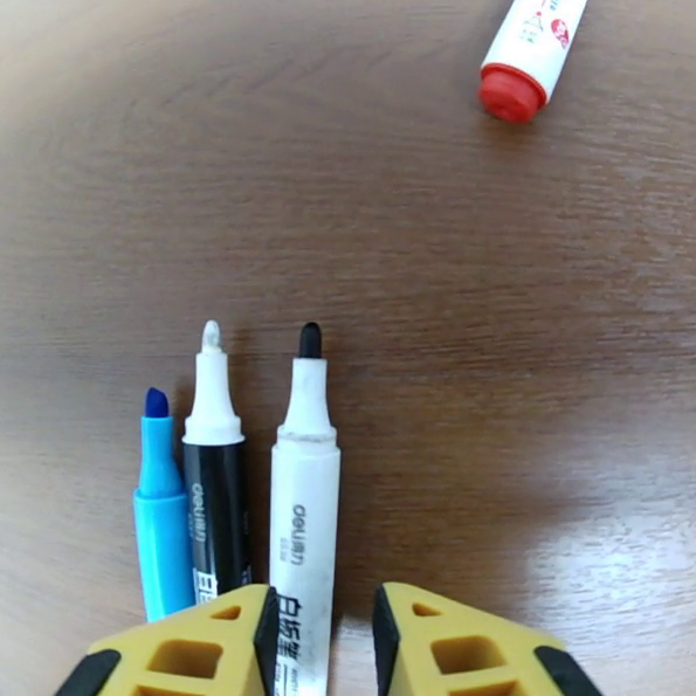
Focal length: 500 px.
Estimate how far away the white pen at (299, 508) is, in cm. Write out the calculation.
Physical span ≈ 1.4 cm
Edge pixels: (272, 508), (337, 510)
Span in the image = √((337 - 272)² + (510 - 508)²) = 65 px
Distance from the camera = focal length · physical span / span in the image = 500 · 1.4 / 65 = 10.8 cm
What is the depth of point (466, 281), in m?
0.102
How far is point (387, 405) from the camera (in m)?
0.107
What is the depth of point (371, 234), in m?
0.107
